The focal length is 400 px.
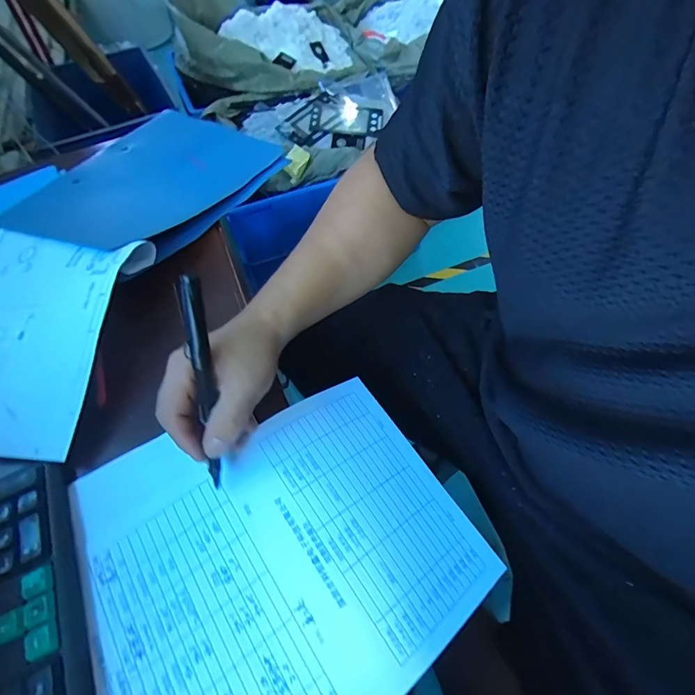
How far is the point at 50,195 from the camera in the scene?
1.716ft

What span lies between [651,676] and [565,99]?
414 mm

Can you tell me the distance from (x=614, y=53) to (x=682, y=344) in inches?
5.62

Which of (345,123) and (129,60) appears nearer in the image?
(345,123)

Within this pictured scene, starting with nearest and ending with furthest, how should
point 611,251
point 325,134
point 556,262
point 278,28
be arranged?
point 611,251
point 556,262
point 325,134
point 278,28

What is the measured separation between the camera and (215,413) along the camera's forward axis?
0.292 metres

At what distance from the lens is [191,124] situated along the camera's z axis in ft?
2.051

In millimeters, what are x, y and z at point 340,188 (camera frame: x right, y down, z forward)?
(-6, -151, 382)

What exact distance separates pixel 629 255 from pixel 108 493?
1.283ft

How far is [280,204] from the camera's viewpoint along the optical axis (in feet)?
3.289

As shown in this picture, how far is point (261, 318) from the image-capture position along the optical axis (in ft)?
1.076

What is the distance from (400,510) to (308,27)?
4.868 feet

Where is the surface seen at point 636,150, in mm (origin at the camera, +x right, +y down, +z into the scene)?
(129, -88, 180)

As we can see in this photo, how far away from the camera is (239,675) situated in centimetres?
26.0

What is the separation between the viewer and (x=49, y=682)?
0.823 ft

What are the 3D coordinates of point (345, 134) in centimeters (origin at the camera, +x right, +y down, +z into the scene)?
(-0.5, -56.9, 107.0)

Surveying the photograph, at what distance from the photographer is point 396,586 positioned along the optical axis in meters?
0.292

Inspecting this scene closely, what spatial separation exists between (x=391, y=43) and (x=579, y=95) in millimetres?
1458

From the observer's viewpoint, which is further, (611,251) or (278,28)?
(278,28)

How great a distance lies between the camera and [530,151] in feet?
0.735

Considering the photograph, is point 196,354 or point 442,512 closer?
point 196,354

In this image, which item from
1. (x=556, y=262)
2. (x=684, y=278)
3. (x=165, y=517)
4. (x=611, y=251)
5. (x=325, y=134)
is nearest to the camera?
(x=684, y=278)

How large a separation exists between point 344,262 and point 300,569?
0.827 ft
